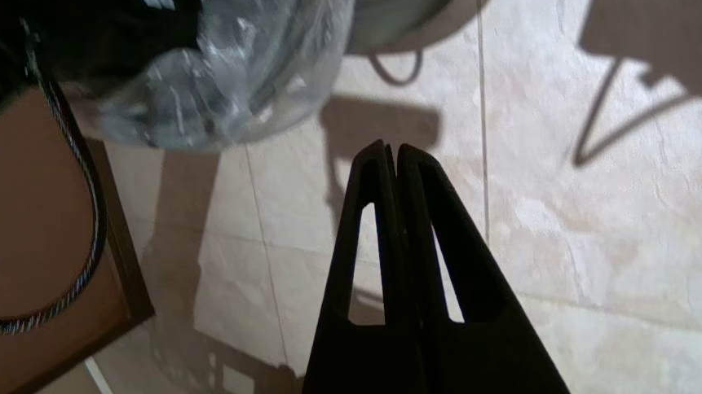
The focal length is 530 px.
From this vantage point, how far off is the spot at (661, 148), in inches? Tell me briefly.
Close to 16.0 inches.
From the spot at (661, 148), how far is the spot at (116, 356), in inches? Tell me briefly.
I'd say 42.0 inches.
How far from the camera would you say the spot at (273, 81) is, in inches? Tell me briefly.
It's roughly 9.2 inches from the lens.
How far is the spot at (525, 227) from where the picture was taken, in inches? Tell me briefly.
About 19.5 inches from the camera.
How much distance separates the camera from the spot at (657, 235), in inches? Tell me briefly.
Depth: 17.0 inches.
